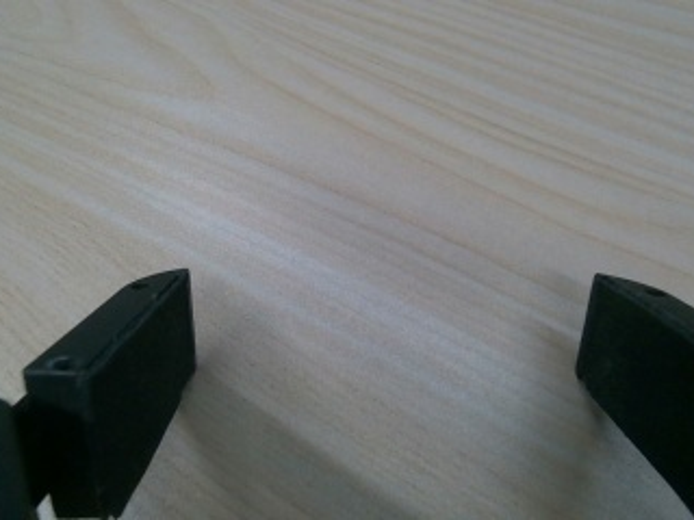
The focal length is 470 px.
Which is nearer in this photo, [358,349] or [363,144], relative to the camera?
[358,349]

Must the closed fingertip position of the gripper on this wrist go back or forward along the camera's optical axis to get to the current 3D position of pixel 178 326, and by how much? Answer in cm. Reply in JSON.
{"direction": "back", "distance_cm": 3.3}

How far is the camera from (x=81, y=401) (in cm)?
5.5

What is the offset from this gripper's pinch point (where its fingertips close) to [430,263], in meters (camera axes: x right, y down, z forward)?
(0.013, -0.006, 0.002)

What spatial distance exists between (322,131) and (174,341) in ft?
0.258

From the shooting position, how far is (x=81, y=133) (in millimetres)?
133

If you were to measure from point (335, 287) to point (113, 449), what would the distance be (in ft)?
0.198

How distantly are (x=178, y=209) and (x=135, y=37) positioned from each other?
7.3 cm

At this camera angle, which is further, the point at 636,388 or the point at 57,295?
the point at 57,295

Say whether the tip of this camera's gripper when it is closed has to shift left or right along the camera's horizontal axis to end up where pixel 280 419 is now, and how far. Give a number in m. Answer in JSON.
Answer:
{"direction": "left", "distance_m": 0.021}

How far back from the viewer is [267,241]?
0.117 m

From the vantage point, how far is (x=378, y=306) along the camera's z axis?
10.9 centimetres

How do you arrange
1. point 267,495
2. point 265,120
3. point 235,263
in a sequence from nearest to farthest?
point 267,495
point 235,263
point 265,120

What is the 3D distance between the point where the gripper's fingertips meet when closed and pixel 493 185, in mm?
43

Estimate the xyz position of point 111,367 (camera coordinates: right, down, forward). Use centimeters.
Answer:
(-3.0, 1.4, 6.0)

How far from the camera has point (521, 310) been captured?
0.357ft

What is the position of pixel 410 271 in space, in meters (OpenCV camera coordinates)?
(0.015, 0.003, 0.113)

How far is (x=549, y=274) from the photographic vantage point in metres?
0.113

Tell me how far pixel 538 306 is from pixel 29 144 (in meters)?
0.143

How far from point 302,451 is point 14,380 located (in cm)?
6.4

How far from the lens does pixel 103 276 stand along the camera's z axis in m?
0.112

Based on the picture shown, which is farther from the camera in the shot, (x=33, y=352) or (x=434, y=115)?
(x=434, y=115)

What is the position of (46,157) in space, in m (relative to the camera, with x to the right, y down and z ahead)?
(-0.083, -0.029, 0.129)

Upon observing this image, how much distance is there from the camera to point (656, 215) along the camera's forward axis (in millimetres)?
121

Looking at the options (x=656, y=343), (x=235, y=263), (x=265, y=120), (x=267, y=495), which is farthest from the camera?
(x=265, y=120)

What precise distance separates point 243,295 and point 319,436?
0.036 m

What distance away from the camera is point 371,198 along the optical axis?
0.405 feet
